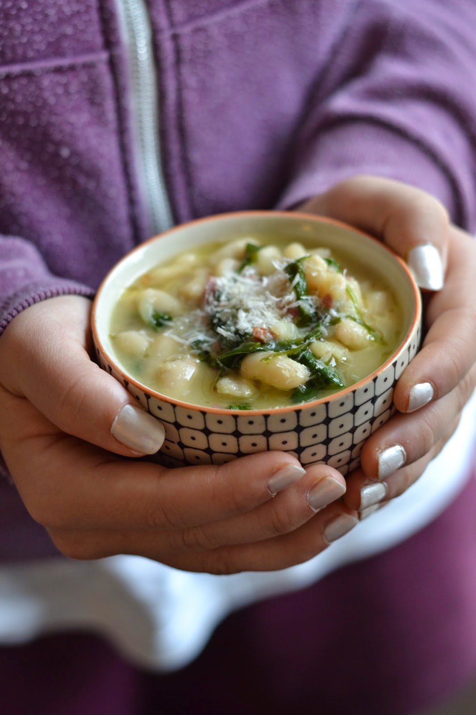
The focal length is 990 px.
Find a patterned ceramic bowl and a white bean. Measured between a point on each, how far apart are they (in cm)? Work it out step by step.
Patterned ceramic bowl: pixel (272, 426), depth ≈ 33.3 cm
White bean: pixel (274, 370), depth ≈ 35.0 cm
Gap across the image ≈ 1.8 cm
Depth gap = 35.0 - 33.3 = 1.7 cm
Total distance = √(gap across the image² + depth gap²) = √(1.8² + 1.7²) = 2.5 cm
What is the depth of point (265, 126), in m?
0.50
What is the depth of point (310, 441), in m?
0.34
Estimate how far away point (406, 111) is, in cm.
48.9
